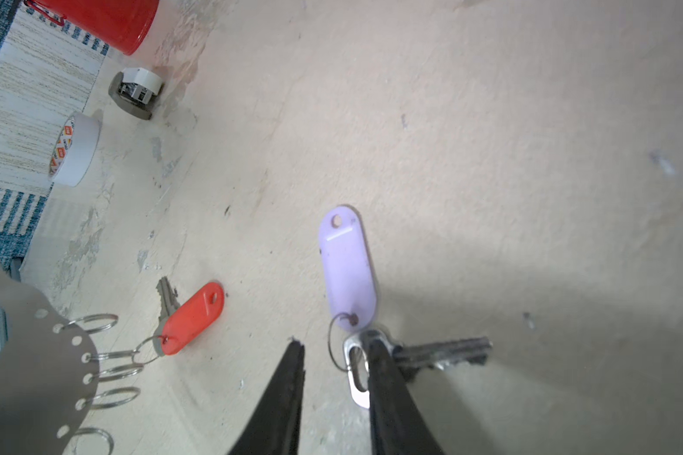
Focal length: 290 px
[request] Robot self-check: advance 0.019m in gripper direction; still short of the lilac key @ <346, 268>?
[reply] yes
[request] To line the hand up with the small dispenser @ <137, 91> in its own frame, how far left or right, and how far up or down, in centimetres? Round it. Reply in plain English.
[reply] The alignment correction needed for the small dispenser @ <137, 91> in the tool frame is 19cm to the left and 5cm up.
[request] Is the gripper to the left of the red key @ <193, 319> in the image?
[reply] no
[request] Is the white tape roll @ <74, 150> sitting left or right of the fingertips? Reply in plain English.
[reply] Relative to the gripper, the white tape roll @ <74, 150> is on the left.
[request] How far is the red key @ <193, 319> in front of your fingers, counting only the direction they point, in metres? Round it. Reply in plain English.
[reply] Measured along the approach axis, the fingertips are short of the red key @ <193, 319> by 0.05m.
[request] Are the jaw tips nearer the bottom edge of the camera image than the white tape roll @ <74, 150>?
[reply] Yes.
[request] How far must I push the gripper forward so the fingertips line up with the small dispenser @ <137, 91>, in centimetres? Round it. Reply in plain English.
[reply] Along the tool axis, the small dispenser @ <137, 91> sits beyond the tool tip by 23cm.
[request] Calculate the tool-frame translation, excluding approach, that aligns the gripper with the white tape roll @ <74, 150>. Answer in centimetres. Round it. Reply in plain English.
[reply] The sideways and vertical offset from the gripper's axis to the white tape roll @ <74, 150> is 33cm to the left and 3cm down.
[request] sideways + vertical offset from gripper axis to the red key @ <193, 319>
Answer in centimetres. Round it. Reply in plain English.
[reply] The sideways and vertical offset from the gripper's axis to the red key @ <193, 319> is 8cm to the left and 4cm down.
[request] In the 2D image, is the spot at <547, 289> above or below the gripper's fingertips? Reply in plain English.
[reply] The spot at <547, 289> appears above the gripper's fingertips in the 2D image.
